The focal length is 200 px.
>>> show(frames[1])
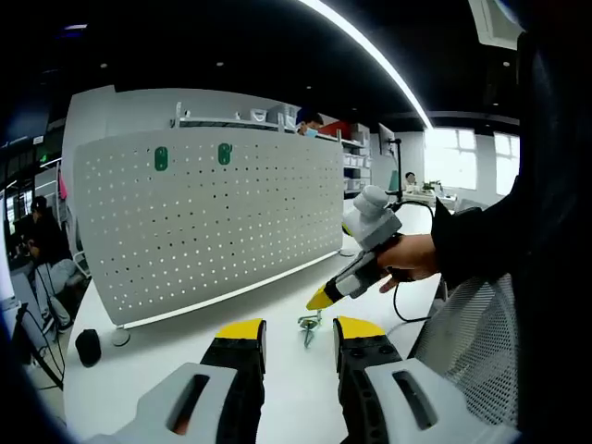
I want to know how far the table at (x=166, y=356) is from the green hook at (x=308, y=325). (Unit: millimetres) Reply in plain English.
Around 264mm.

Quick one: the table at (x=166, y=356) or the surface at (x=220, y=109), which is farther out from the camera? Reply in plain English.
The surface at (x=220, y=109) is farther.

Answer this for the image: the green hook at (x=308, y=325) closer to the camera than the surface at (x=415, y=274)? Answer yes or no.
No

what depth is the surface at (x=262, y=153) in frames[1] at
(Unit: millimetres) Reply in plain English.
411mm.

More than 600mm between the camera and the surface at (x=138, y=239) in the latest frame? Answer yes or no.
No

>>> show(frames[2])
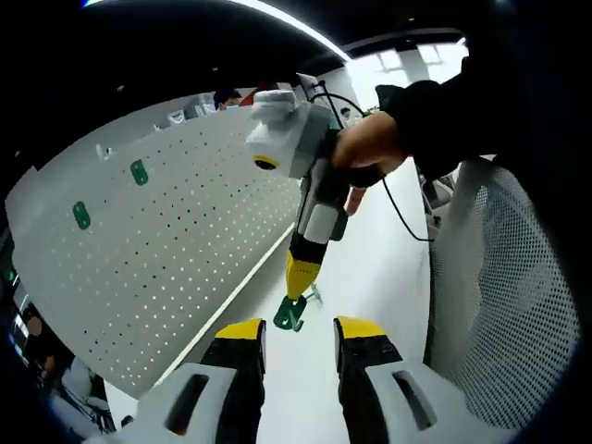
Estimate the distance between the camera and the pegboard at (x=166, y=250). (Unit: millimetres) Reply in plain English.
Close to 285mm.

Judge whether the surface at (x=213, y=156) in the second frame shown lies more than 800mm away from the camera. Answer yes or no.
No

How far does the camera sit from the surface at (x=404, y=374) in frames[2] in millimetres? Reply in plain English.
Estimated at 46mm.

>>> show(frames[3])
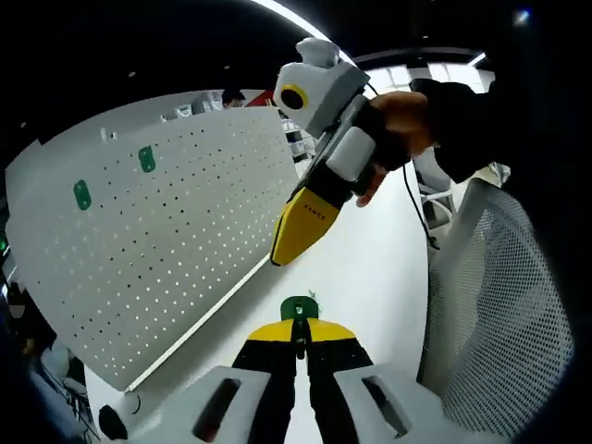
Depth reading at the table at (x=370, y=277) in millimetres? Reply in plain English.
326mm or so.

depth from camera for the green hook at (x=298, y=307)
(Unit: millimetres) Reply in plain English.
About 116mm.

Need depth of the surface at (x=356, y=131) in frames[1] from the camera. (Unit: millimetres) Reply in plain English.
The surface at (x=356, y=131) in frames[1] sits about 4496mm away.

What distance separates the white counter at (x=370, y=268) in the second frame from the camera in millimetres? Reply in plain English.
Maybe 317mm.

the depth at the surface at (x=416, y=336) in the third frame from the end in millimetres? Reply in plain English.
Roughly 258mm from the viewpoint.

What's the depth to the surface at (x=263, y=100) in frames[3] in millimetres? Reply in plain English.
Approximately 3835mm.

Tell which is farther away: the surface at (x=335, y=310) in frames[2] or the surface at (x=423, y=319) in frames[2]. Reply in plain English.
The surface at (x=335, y=310) in frames[2] is further.

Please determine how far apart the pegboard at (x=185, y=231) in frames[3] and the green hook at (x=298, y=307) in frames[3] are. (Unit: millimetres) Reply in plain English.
Approximately 280mm.

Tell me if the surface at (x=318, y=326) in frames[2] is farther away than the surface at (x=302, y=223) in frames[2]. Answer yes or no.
Yes

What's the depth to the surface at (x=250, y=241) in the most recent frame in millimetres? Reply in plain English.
It's 438mm away.

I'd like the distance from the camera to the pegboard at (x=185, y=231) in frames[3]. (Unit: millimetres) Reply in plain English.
The pegboard at (x=185, y=231) in frames[3] sits about 308mm away.

